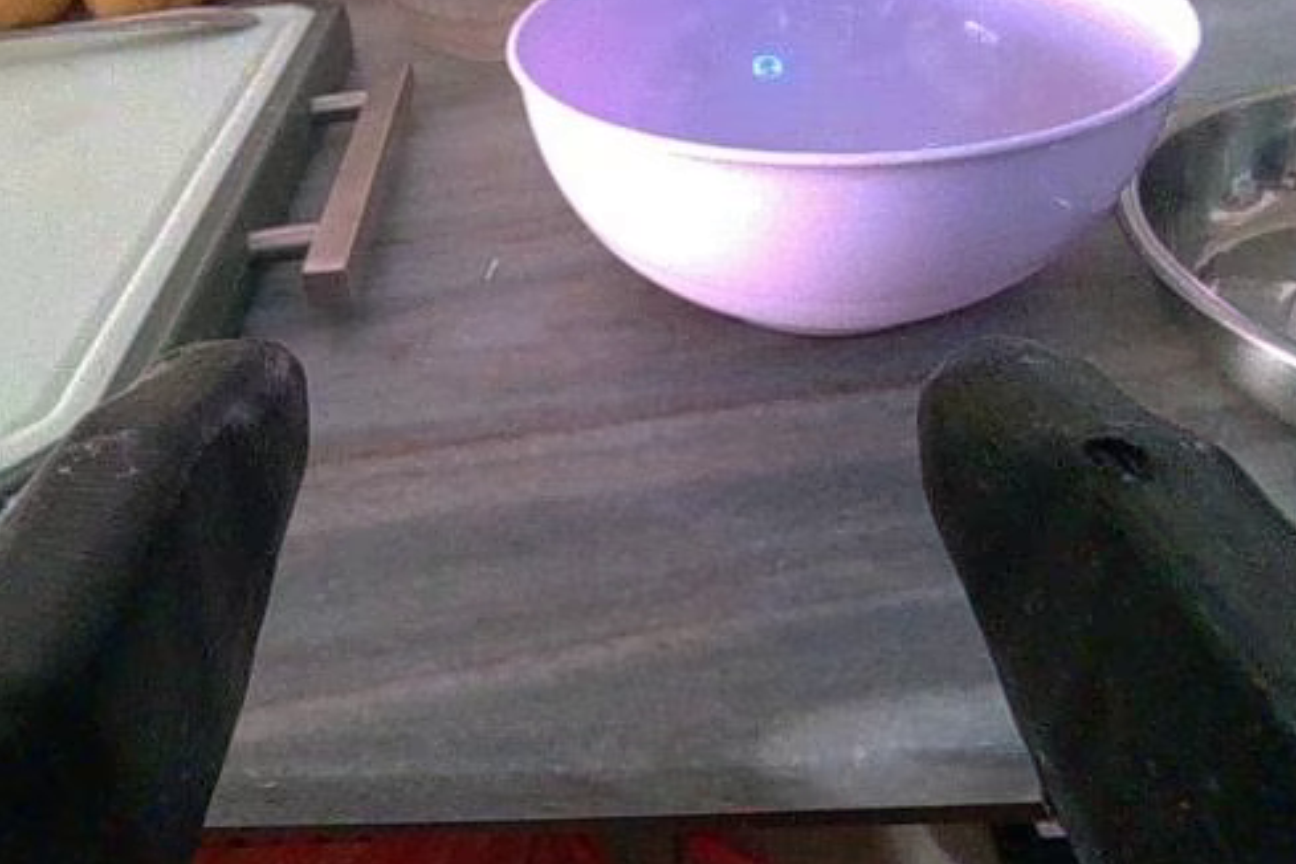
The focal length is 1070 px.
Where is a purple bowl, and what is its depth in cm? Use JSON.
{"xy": [849, 102], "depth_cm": 26.5}
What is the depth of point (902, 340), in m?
0.23
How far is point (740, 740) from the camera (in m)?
0.16
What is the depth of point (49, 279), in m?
0.25
